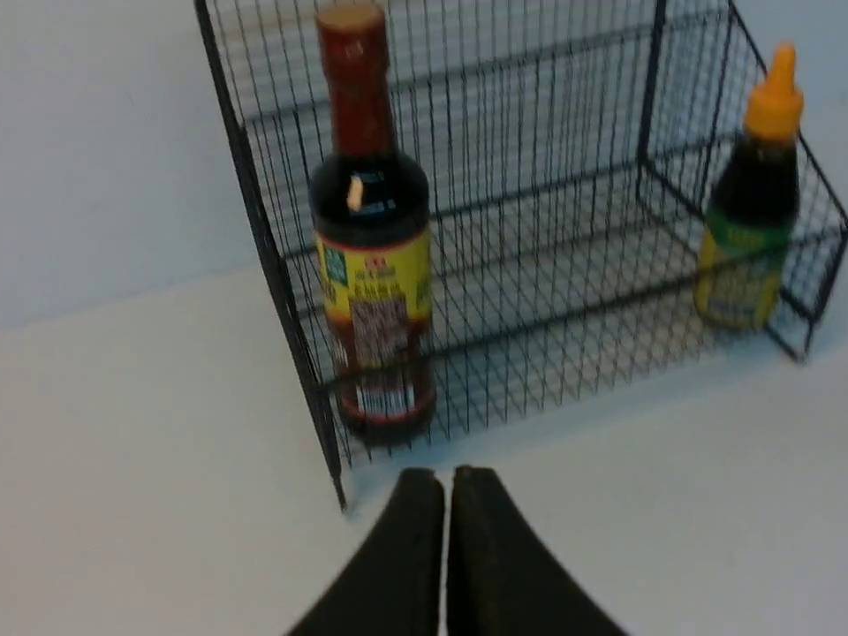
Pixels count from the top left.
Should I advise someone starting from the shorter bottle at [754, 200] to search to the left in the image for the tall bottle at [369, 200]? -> Yes.
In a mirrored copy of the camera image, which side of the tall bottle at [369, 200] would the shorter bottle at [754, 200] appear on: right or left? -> Left.
